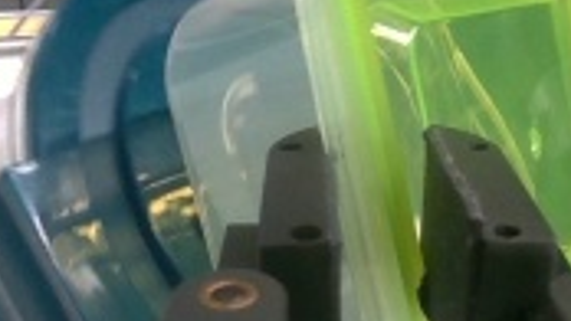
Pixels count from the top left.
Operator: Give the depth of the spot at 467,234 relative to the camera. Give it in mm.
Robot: roughly 85 millimeters
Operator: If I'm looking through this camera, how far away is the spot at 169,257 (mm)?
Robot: roughly 153 millimeters
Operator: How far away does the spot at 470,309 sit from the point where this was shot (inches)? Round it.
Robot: roughly 3 inches
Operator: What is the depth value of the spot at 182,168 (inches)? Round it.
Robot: roughly 7 inches
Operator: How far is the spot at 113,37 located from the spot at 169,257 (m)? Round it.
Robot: roughly 0.06 meters
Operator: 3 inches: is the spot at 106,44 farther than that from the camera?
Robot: yes
